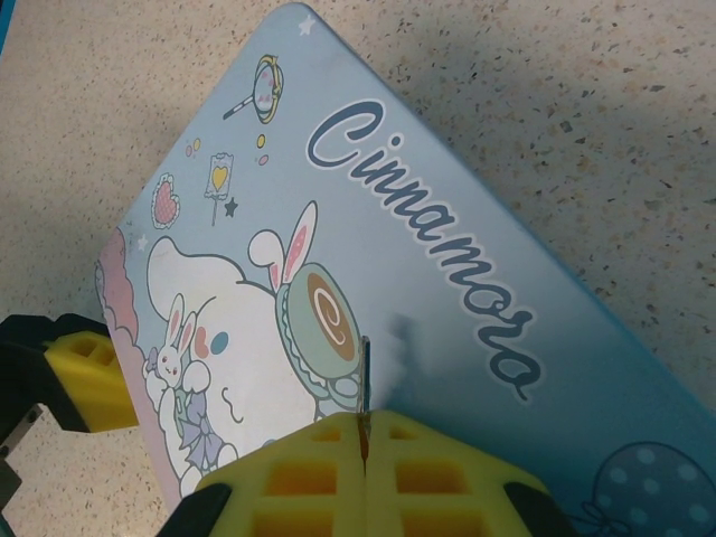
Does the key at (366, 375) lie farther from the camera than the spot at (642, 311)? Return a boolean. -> false
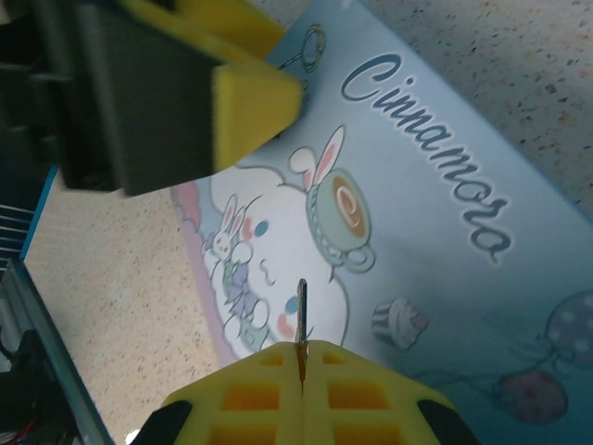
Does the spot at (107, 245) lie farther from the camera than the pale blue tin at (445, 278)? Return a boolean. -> true
